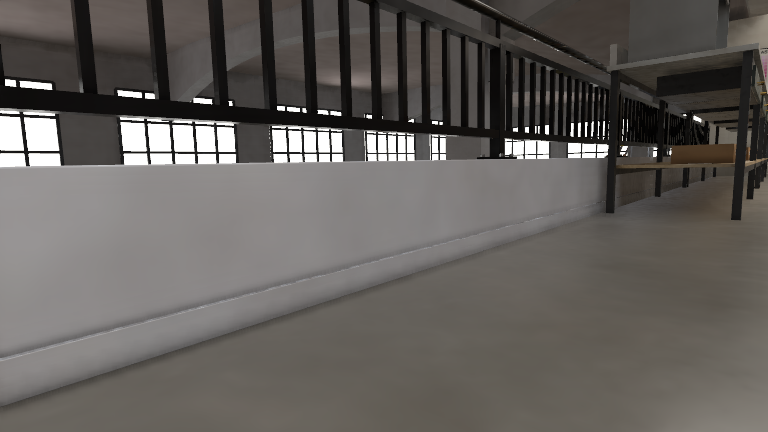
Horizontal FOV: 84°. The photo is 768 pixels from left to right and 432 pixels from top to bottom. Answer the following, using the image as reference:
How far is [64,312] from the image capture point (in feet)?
2.262

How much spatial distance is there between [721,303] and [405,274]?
0.784m

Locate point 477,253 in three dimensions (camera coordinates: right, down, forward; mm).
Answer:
(351, 141, 1614)

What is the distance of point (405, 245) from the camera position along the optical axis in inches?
51.98

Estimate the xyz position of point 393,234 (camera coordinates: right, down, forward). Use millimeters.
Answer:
(28, 55, 1275)

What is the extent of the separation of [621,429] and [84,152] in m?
11.472

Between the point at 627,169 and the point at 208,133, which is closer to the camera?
the point at 627,169

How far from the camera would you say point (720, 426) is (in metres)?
0.546

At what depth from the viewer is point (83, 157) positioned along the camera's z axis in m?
9.522

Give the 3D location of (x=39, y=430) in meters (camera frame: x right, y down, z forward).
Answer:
(-0.458, 0.285, 0.572)

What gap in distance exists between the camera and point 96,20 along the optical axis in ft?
24.974

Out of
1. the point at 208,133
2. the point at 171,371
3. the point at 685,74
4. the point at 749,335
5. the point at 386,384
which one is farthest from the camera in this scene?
the point at 208,133

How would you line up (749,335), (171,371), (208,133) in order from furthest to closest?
1. (208,133)
2. (749,335)
3. (171,371)

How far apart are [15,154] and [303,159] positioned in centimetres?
708.0

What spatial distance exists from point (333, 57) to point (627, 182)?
8.620m

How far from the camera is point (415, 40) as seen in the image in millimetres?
8765

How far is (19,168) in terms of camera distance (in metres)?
0.638

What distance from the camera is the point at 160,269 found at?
79.4 centimetres

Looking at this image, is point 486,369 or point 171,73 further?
point 171,73

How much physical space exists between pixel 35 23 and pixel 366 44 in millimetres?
6056

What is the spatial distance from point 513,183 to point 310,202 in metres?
1.084

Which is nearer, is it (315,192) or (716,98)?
(315,192)

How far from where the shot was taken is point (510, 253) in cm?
160.0
